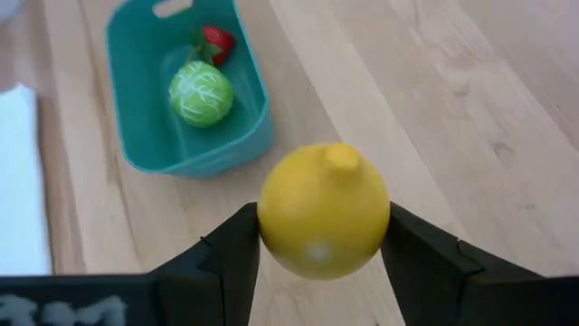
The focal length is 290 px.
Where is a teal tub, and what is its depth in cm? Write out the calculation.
Pixel: (174, 148)
Opposite edges: (114, 95), (260, 75)
Size in the image = sqrt((260 - 114)^2 + (95 - 75)^2) = 147 px
True size: about 11.4 cm
Depth = focal length * true size / size in the image = 290 * 11.4 / 147 = 22.5 cm
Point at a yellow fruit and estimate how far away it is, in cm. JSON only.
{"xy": [324, 202], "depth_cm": 8.1}
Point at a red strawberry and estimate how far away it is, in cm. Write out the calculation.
Pixel: (220, 39)
Opposite edges: (209, 47), (233, 38)
Size in the image = sqrt((233 - 209)^2 + (47 - 38)^2) = 26 px
True size: about 2.2 cm
Depth = focal length * true size / size in the image = 290 * 2.2 / 26 = 24.5 cm
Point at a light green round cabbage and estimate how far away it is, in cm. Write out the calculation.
Pixel: (200, 89)
Opposite edges: (178, 72), (223, 117)
Size in the image = sqrt((223 - 178)^2 + (117 - 72)^2) = 64 px
True size: about 4.8 cm
Depth = focal length * true size / size in the image = 290 * 4.8 / 64 = 21.8 cm
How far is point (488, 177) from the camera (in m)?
0.204
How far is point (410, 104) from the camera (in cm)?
22.9
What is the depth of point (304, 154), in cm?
9.0
